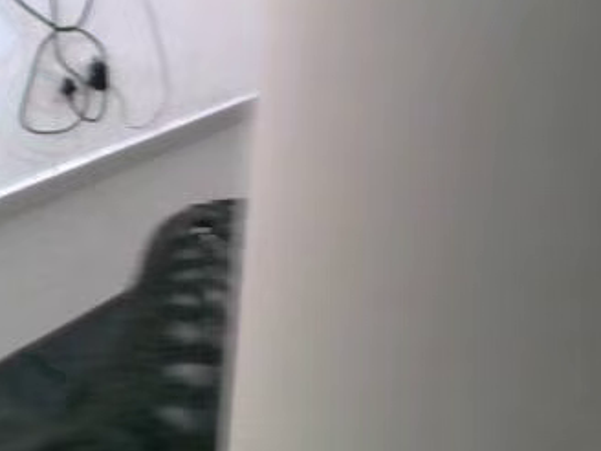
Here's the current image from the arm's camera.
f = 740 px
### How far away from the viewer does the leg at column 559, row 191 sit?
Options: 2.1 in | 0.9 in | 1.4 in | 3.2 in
2.1 in

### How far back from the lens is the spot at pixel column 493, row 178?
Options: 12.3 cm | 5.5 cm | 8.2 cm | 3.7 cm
5.5 cm

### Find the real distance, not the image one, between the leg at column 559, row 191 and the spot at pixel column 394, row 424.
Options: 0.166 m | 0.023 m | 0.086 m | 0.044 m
0.023 m

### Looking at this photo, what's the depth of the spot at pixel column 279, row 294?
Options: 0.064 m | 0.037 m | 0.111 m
0.064 m

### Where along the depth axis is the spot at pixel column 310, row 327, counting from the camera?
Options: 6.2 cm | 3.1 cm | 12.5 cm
6.2 cm

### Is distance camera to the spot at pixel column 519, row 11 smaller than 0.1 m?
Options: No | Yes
Yes

